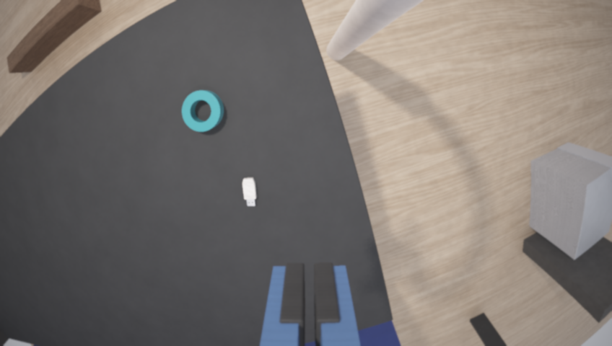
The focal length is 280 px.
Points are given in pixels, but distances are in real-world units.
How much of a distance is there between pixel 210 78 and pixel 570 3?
228.8cm

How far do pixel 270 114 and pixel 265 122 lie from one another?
0.01 meters

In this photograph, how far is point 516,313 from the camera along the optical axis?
1.74 metres

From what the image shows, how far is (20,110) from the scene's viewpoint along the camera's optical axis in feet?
3.79

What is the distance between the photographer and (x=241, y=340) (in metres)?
0.51

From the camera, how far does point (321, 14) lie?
3.648 feet

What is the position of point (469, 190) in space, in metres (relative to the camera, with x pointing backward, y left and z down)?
(-1.375, -0.917, 0.099)

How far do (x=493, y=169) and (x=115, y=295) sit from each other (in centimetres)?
175.5

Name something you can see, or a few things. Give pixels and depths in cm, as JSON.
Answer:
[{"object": "USB stick", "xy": [250, 191], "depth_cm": 40.4}]

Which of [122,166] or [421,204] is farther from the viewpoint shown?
[421,204]

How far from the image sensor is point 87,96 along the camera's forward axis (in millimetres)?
360

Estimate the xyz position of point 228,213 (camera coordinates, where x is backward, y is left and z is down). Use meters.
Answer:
(-0.424, 0.122, 0.063)

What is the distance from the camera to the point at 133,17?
1.07 m

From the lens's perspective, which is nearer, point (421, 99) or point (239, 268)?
point (239, 268)

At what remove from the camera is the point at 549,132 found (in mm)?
1280

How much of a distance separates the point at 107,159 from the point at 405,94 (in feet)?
3.97

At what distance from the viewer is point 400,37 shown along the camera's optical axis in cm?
114.4

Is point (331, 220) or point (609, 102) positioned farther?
point (609, 102)
